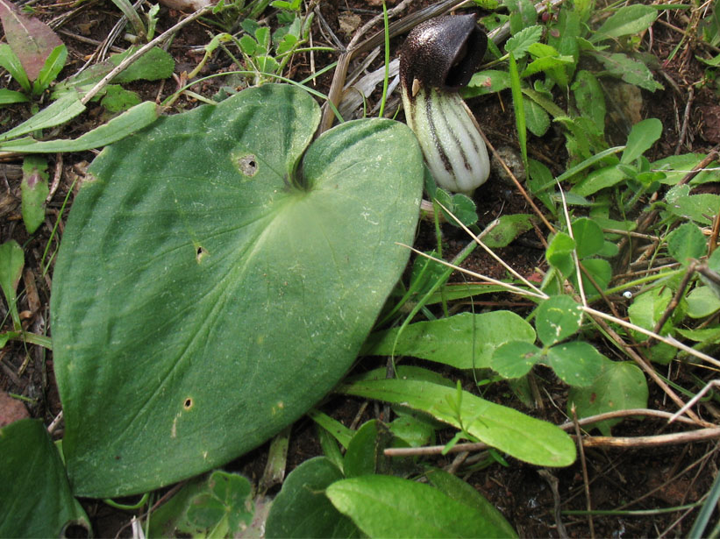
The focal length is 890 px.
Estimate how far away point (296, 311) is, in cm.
20.1
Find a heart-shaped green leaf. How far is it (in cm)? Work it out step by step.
Position in the image: (220, 281)
Opposite edges: (69, 474), (364, 120)
Apparent size = sqrt((364 - 69)^2 + (474 - 120)^2) = 461 px
Physical size ≈ 10.6 cm
Distance from the camera = focal length * physical size / apparent size = 890 * 10.6 / 461 = 20.5 cm
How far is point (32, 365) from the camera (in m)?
0.216
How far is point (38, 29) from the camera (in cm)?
25.8
